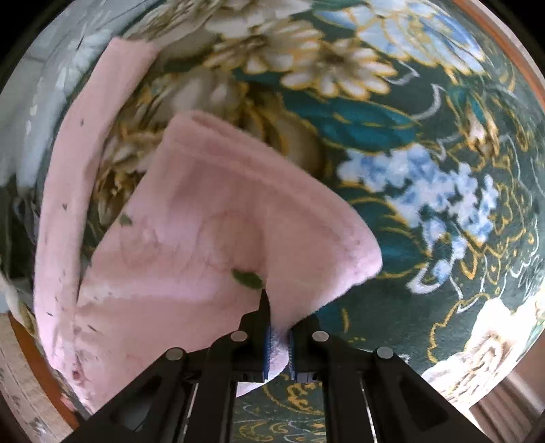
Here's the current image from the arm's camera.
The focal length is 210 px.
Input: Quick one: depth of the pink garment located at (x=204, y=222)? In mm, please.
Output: 128 millimeters.
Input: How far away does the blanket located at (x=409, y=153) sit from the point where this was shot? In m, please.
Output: 0.105 meters.
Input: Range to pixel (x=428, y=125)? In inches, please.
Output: 3.9 inches.
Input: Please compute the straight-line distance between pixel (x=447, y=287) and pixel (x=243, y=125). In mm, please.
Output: 180 millimeters.
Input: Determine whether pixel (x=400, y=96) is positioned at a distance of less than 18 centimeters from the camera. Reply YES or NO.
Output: YES.
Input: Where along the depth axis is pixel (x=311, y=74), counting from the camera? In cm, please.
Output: 10.8 centimeters.
